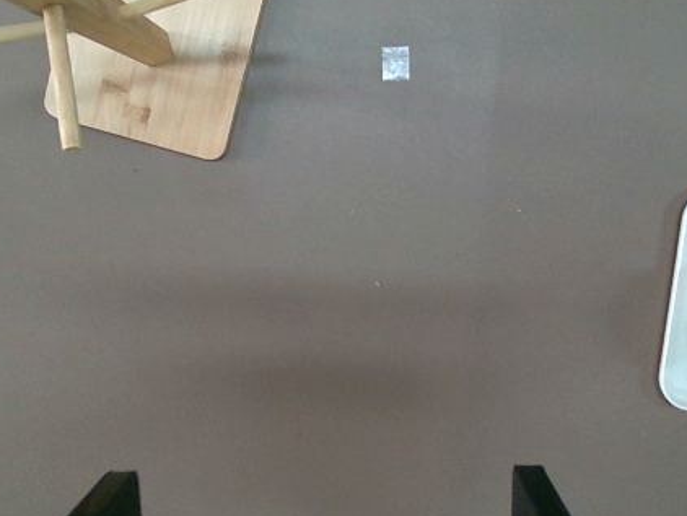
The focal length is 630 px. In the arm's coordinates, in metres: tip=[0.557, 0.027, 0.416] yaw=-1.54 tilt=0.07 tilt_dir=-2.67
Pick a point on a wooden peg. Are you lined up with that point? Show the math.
Wooden peg: pixel (51, 13)
Where the gripper would land: (345, 242)
Offset right in the picture ≈ -0.149 m
Offset up in the picture ≈ 0.159 m
Picture right, in the arm's axes = (cos(yaw), sin(yaw)) = (cos(-1.54), sin(-1.54)) = (0.031, -1.000)
Picture up, in the arm's axes = (-sin(yaw), cos(yaw)) = (1.000, 0.031)
Move = offset right · picture right + offset up · picture up = -0.149 · (0.031, -1.000) + 0.159 · (1.000, 0.031) = (0.154, 0.154) m
Target = tip + move = (0.557, 0.027) + (0.154, 0.154) = (0.711, 0.181) m
Distance to move = √(0.154² + 0.154²) = 0.218 m
Lined up (within 0.02 m)? 0.218 ≥ 0.02, so no
